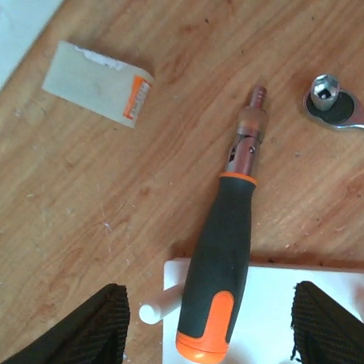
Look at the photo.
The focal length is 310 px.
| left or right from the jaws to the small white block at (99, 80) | left |
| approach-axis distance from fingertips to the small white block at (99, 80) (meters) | 0.204 |
